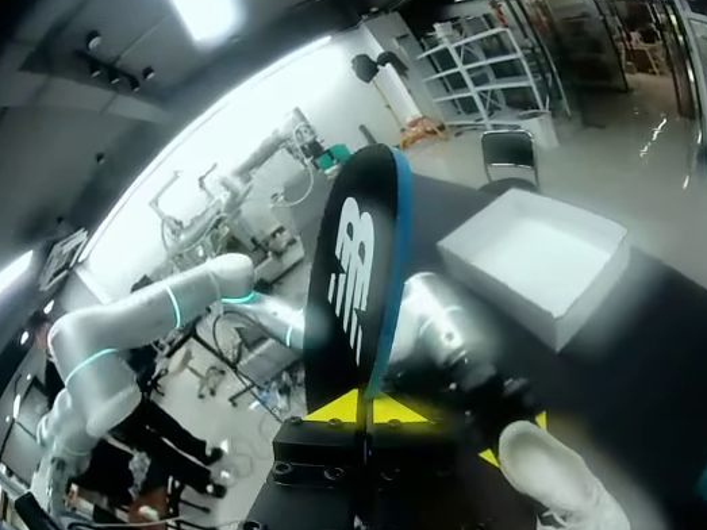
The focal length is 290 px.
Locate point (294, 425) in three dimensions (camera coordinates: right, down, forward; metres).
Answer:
(-0.020, 0.051, 0.080)

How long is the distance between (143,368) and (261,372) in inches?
102.08

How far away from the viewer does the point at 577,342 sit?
1.265ft

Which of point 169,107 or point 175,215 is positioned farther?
point 175,215

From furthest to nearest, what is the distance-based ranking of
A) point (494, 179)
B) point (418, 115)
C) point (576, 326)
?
point (418, 115) > point (494, 179) > point (576, 326)

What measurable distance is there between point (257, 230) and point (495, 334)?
14.346ft

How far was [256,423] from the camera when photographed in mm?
1769

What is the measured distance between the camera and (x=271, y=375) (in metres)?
1.986

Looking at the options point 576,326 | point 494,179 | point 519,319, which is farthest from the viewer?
point 494,179

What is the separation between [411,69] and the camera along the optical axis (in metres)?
4.029

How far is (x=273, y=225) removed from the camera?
4485 millimetres

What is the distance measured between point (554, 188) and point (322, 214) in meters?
1.937

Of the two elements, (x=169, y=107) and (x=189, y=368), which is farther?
(x=169, y=107)

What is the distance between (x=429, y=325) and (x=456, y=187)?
30.77 inches

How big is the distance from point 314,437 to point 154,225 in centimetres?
504.5

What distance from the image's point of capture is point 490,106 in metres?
3.560

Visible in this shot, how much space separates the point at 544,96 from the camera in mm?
2353

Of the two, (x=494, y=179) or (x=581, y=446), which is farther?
(x=494, y=179)

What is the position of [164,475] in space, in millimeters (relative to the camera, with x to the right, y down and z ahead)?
(-1354, 1402, 1236)

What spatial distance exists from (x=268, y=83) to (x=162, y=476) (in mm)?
4913

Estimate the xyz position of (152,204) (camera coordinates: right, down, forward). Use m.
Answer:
(-1.414, -0.448, 1.613)

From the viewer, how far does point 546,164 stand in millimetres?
2243

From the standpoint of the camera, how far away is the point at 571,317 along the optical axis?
369 millimetres
